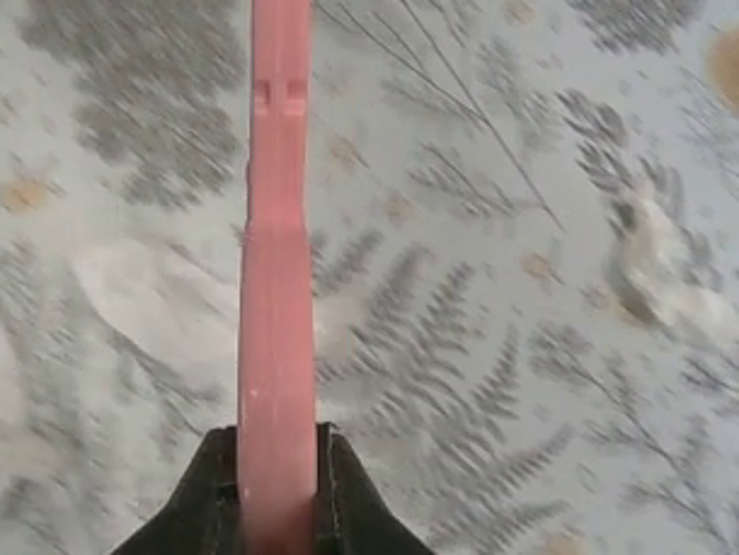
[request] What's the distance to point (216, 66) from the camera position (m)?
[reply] Around 0.376 metres
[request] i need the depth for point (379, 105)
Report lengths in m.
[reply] Around 0.382 metres
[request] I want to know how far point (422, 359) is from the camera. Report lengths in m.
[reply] Around 0.360 metres
